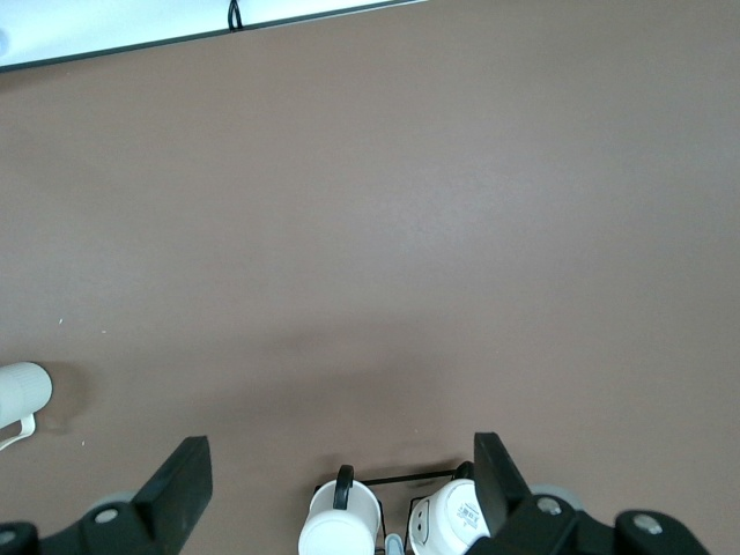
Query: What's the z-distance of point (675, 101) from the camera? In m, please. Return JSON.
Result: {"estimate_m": 0.60}
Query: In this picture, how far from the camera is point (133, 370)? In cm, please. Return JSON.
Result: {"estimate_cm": 65}
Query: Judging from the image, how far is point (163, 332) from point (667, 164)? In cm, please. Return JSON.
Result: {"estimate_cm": 74}
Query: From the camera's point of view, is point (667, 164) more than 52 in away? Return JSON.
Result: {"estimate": false}
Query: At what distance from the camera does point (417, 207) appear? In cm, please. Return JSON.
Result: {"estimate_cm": 62}
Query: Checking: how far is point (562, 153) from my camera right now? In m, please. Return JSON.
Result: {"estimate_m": 0.61}
